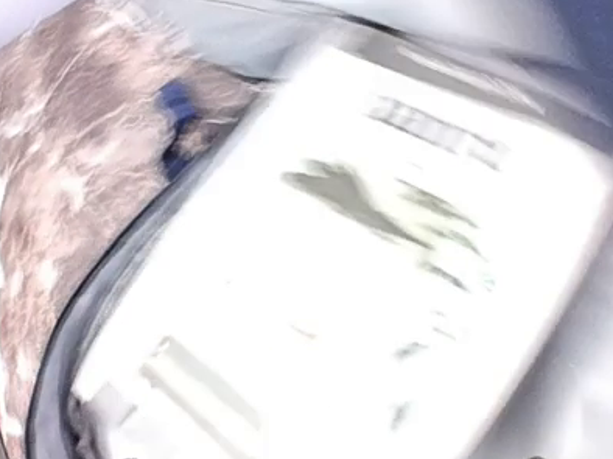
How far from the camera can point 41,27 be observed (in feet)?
1.479

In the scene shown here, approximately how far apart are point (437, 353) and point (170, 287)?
0.115 metres

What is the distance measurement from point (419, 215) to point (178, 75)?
265 millimetres

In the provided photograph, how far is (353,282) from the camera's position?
0.199m

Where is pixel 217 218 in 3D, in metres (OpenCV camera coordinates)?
(-0.038, -0.005, 0.227)

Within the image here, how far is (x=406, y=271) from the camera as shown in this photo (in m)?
0.194

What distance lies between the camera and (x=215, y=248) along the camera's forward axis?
22.3 centimetres

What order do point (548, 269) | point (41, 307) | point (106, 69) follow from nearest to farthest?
point (548, 269) < point (41, 307) < point (106, 69)

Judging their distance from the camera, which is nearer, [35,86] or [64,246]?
[64,246]

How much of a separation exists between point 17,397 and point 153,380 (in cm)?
15.5

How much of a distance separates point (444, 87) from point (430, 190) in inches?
1.94

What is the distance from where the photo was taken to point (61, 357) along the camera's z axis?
22.2 cm

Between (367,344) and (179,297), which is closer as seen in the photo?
(367,344)

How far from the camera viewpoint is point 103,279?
0.240 meters

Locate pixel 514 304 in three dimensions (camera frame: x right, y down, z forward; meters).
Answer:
(0.072, 0.026, 0.175)

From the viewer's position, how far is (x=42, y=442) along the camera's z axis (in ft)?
0.671

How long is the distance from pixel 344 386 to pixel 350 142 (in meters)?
0.100

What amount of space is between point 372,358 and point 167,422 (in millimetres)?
88

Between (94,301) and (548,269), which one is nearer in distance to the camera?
(548,269)

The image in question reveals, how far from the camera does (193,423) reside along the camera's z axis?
199mm

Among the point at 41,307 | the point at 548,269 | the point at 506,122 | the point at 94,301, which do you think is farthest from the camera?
the point at 41,307

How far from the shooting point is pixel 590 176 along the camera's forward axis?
0.185 metres

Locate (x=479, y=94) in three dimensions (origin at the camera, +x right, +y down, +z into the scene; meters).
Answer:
(0.074, -0.058, 0.214)
